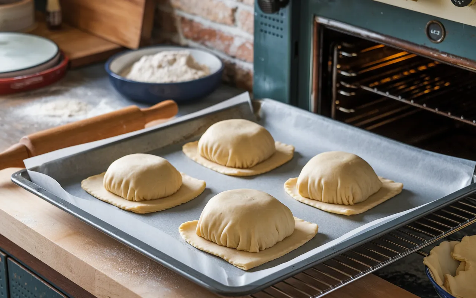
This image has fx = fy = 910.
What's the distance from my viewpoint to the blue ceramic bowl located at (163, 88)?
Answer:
~1.36 meters
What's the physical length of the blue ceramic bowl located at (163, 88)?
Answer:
~0.17 meters
